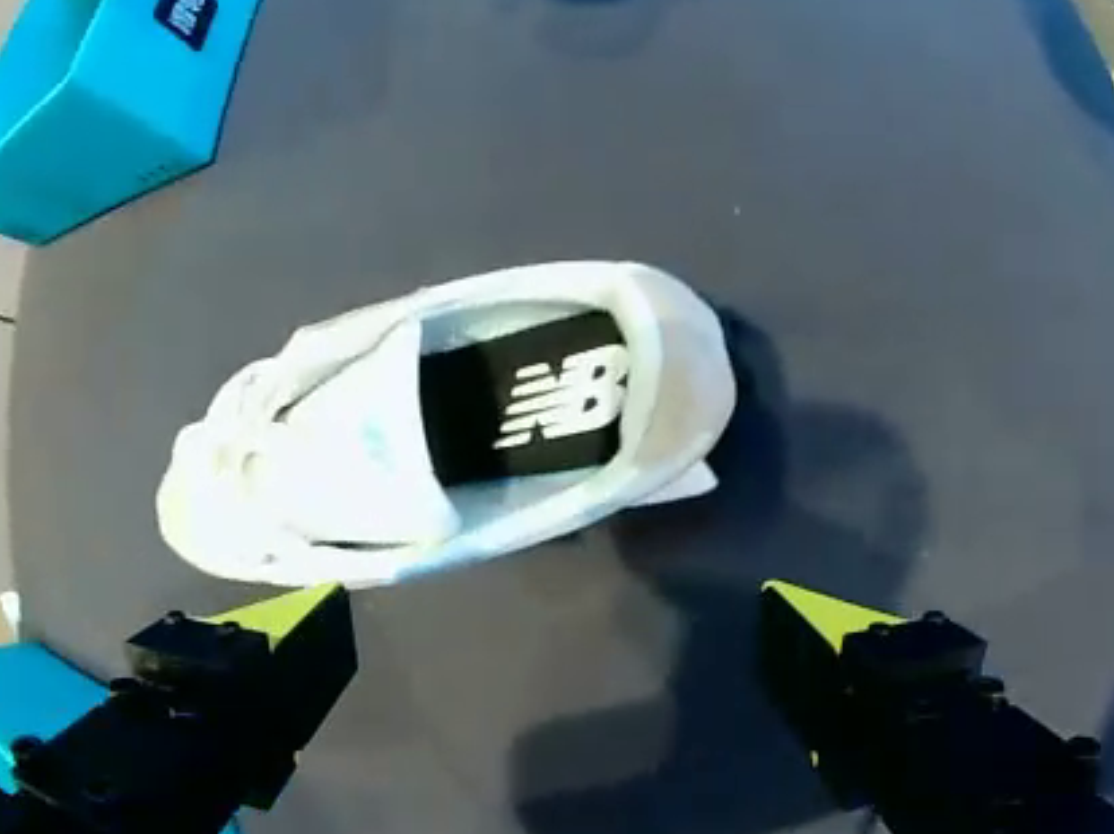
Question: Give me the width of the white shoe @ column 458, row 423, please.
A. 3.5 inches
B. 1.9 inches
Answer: A

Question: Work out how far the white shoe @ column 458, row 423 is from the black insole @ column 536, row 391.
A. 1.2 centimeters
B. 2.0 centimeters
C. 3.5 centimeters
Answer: C

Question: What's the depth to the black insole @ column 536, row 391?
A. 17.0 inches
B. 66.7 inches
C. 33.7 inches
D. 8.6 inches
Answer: D

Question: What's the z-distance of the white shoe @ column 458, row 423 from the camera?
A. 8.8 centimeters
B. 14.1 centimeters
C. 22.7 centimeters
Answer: C

